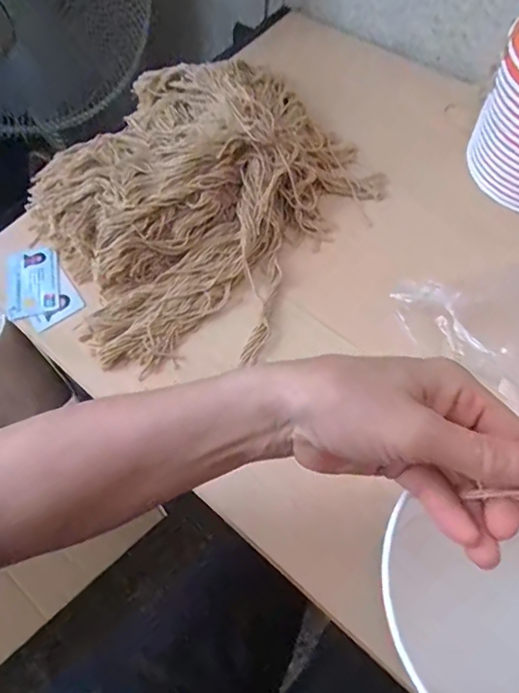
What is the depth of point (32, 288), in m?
0.55
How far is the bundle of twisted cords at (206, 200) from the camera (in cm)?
54.7
